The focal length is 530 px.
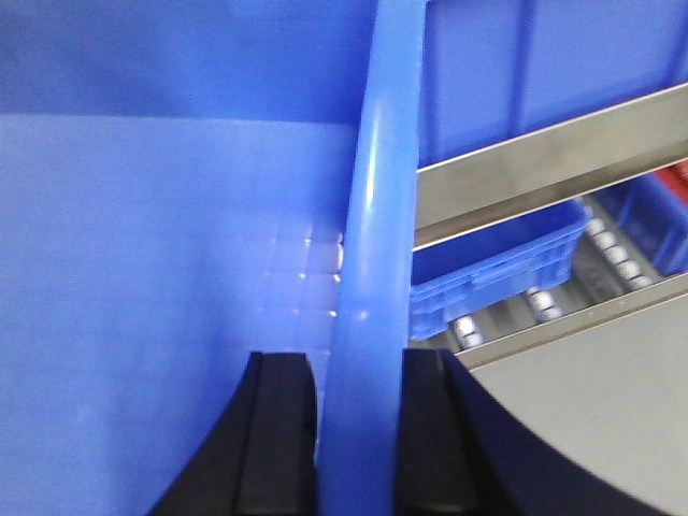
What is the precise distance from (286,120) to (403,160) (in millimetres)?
198

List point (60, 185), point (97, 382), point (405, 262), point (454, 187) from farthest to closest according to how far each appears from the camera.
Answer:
point (454, 187) → point (60, 185) → point (97, 382) → point (405, 262)

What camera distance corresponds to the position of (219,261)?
0.300 m

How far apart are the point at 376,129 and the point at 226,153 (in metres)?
0.192

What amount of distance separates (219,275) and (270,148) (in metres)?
0.087

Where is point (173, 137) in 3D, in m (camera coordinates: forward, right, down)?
(0.341, -0.109, -0.066)

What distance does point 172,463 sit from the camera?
248mm

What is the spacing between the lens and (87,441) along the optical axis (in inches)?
10.22

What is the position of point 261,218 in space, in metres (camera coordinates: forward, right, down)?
(0.310, -0.048, -0.013)

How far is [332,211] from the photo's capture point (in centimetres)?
30.6

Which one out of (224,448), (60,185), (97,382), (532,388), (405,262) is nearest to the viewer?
(224,448)

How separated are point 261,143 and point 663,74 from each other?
1.027ft

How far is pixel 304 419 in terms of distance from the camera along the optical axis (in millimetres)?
89

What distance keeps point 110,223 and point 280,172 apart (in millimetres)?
106

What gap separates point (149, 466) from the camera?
0.248 m

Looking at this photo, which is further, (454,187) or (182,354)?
(454,187)

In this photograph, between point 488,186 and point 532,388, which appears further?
point 532,388

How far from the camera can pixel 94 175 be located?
33.6 centimetres

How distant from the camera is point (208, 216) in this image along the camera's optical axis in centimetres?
31.4

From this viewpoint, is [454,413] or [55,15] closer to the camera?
[454,413]

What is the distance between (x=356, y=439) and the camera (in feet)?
0.316

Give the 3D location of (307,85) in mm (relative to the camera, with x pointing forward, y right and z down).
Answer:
(307, -21, -90)

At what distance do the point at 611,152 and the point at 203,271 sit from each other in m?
0.358
